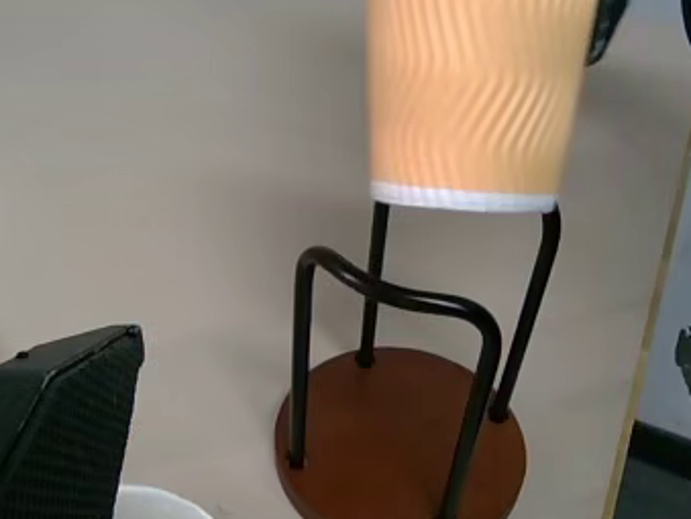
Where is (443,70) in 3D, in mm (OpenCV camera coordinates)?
(27, -53, 230)

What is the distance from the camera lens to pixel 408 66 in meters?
0.23

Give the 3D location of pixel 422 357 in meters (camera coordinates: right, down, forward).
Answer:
(0.035, 0.046, 0.374)

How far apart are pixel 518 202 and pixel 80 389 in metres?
0.18

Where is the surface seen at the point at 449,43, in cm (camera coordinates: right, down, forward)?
(2.9, -6.0, 22.7)

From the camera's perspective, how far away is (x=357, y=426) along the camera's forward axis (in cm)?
34.0

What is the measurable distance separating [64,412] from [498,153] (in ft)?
0.59

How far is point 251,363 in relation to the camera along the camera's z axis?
1.221 feet

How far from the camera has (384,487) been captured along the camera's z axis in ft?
1.04

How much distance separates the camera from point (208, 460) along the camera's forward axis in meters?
0.33

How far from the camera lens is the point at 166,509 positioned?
21.1 cm

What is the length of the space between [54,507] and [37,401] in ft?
0.03

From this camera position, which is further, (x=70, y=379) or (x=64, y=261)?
(x=64, y=261)

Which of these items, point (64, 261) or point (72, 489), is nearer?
point (72, 489)

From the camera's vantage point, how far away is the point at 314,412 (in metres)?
0.34

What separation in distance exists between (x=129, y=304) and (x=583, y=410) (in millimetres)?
223

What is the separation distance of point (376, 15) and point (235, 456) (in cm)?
18.8

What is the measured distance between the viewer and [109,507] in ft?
0.29

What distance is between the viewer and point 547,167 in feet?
0.80

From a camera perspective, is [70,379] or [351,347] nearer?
[70,379]

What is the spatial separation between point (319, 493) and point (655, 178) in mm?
319
